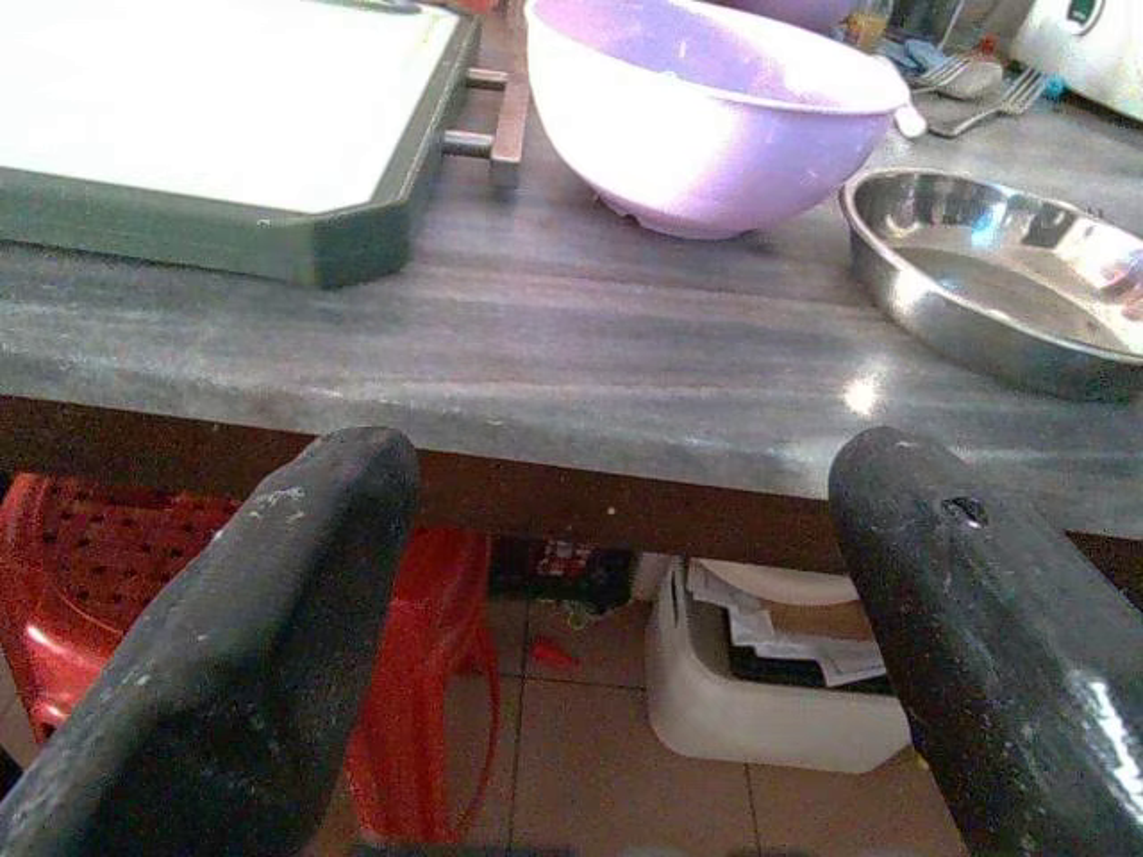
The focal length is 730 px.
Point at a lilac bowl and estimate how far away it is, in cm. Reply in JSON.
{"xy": [711, 120], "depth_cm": 21.7}
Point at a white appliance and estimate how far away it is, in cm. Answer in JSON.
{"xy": [1084, 43], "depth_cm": 57.2}
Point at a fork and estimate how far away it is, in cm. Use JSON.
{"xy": [1029, 84], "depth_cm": 59.5}
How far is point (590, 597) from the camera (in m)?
0.97
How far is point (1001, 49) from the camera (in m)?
0.70
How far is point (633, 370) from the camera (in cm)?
20.9
